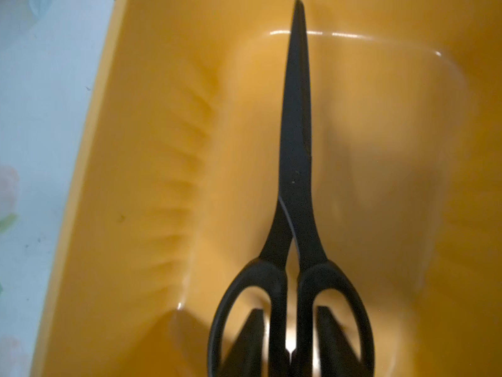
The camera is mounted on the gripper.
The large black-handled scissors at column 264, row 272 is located 22 mm from the end effector's fingertips.
